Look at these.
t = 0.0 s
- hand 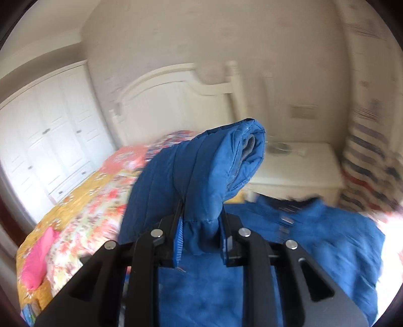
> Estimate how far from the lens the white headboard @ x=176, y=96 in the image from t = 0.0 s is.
Approx. 102.1 centimetres.
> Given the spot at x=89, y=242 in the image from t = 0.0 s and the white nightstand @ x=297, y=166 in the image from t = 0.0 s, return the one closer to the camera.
The spot at x=89, y=242 in the image from t = 0.0 s.
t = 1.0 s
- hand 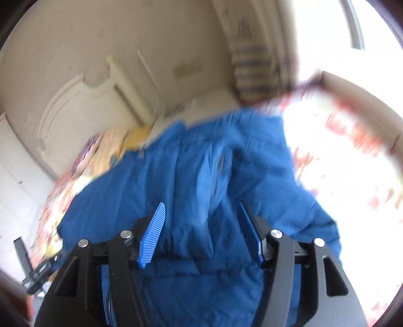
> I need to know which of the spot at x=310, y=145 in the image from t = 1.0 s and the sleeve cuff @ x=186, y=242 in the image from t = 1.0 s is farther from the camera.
The spot at x=310, y=145 in the image from t = 1.0 s.
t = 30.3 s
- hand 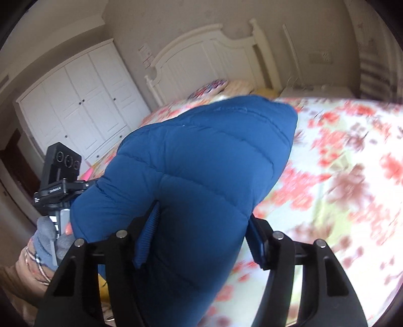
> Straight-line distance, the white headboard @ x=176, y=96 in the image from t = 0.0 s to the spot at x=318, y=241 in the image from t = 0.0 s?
Approx. 111.1 centimetres.
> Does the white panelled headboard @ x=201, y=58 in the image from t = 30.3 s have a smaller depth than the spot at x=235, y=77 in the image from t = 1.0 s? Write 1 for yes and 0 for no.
0
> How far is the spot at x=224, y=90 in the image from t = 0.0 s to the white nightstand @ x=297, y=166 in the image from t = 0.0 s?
Approx. 59.3 centimetres.
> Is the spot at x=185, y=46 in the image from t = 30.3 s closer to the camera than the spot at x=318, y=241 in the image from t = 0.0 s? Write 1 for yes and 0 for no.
0
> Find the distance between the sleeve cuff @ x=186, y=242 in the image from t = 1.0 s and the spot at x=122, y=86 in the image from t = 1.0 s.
Approx. 97.1 centimetres.
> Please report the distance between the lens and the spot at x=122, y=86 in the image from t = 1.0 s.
Approx. 77.3 centimetres.
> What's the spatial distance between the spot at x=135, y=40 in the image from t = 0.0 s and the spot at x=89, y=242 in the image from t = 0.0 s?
Approx. 142.7 centimetres.
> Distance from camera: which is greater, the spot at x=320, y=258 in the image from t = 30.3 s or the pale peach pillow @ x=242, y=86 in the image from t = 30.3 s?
The pale peach pillow @ x=242, y=86 in the image from t = 30.3 s.
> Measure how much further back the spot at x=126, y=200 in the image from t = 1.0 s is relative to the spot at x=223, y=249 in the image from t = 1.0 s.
Approx. 6.0 centimetres.
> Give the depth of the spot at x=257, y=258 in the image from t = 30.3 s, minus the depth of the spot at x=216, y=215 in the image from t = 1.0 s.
-6.4 centimetres.
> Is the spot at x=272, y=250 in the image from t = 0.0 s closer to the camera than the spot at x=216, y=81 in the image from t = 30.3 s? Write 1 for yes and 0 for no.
1
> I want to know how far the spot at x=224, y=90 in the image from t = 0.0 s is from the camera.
Approx. 84.9 centimetres.
